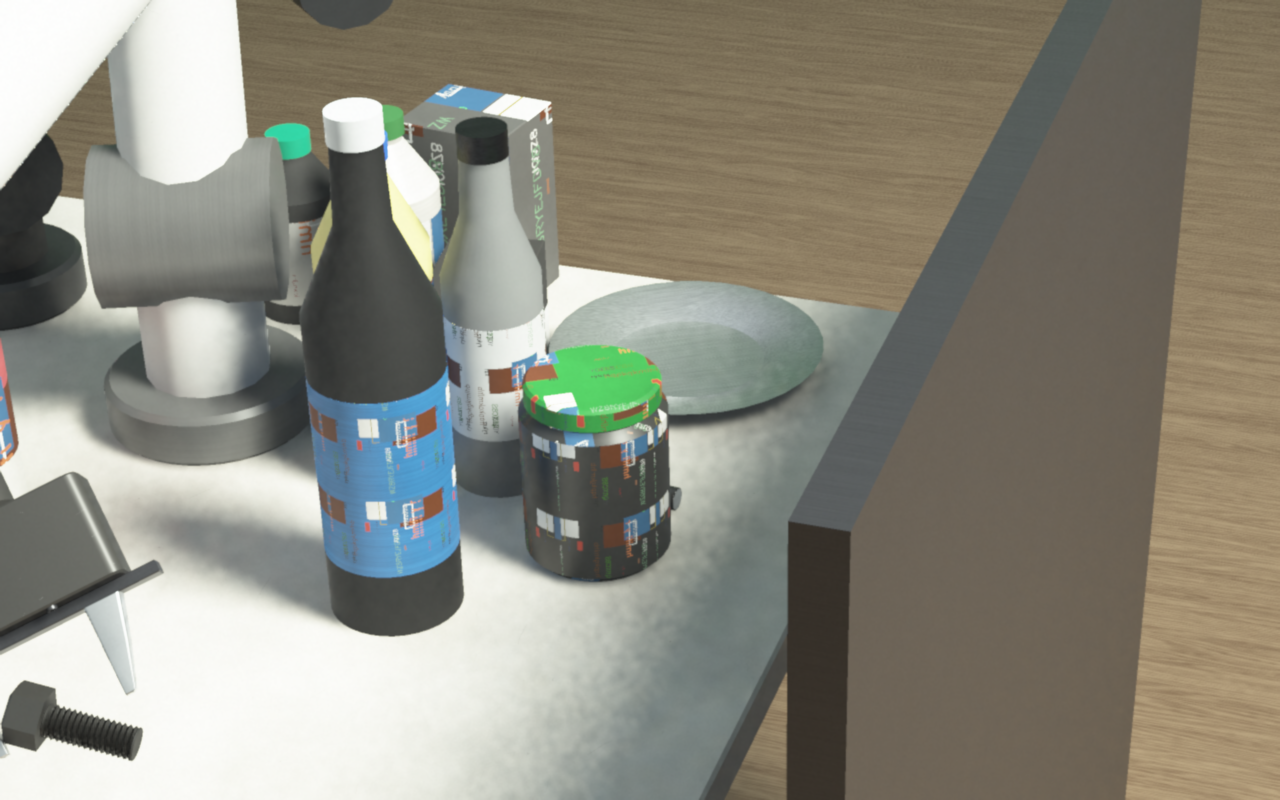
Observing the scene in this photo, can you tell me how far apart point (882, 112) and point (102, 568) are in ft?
8.34

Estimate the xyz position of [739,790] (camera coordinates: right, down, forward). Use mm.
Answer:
(90, 352, 2182)

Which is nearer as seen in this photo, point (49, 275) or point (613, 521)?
point (613, 521)

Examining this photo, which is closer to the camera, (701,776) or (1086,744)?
(701,776)

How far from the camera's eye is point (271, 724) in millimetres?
1281

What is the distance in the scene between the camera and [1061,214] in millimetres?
1061

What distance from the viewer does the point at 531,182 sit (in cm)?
164.7

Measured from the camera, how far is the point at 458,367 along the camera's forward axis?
1432 mm

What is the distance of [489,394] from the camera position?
143.1cm

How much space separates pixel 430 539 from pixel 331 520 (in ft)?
0.18

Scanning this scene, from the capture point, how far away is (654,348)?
1.62 meters

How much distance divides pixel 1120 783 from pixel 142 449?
74.4 cm

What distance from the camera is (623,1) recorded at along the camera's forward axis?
12.763ft

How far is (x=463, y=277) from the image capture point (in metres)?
1.40

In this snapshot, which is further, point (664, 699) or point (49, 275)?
point (49, 275)

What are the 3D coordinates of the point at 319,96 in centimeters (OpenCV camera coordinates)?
(-47.5, -45.0, 358.6)

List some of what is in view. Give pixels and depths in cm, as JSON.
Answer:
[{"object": "bottle", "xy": [379, 401], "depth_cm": 127.0}, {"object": "jar", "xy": [595, 462], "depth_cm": 134.0}]

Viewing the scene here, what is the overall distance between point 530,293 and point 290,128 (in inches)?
12.02
